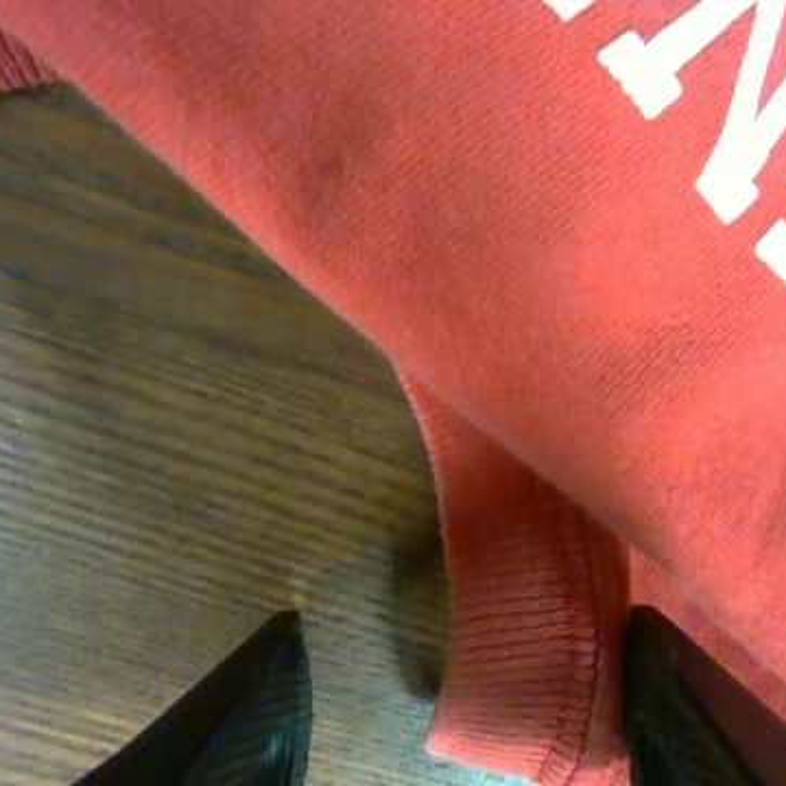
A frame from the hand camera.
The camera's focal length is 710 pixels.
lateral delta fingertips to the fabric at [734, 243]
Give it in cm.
3.5 cm to the right.

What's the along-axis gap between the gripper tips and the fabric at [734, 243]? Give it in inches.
0.8 in.

